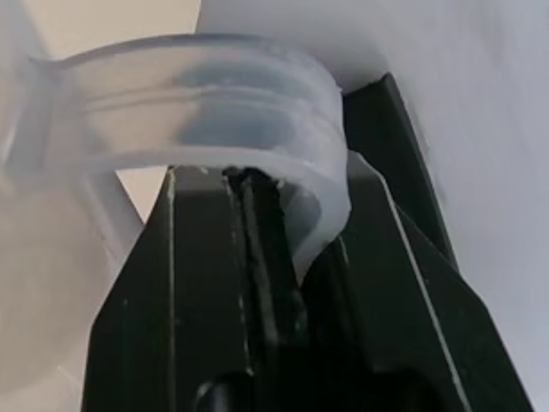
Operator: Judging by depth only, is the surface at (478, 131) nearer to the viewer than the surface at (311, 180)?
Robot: No.
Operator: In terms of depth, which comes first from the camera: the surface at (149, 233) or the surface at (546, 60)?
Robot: The surface at (149, 233).
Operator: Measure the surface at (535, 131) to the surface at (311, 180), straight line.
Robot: 87.1 cm.
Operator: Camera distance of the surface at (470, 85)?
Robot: 84.2 cm.
